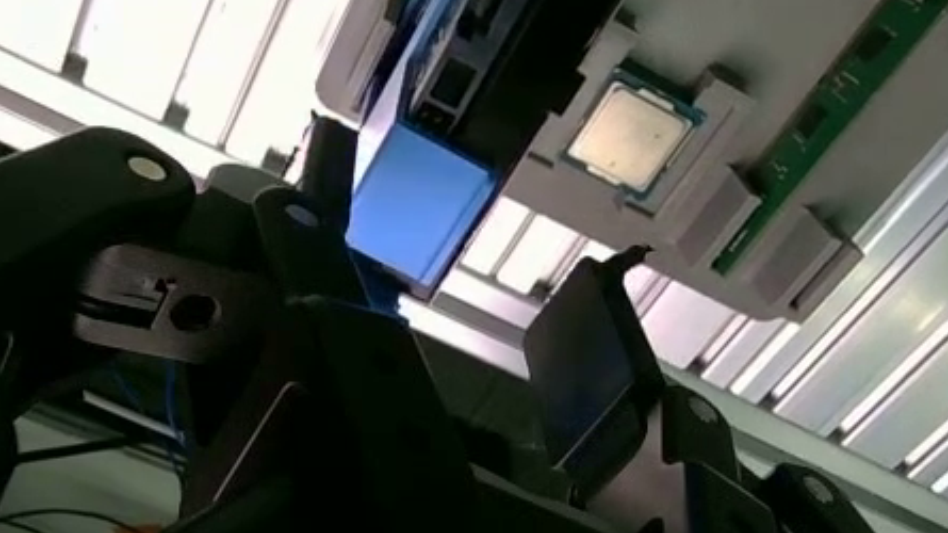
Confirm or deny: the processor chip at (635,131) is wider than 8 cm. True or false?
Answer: False
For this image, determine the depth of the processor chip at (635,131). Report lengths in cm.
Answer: Around 28.8 cm
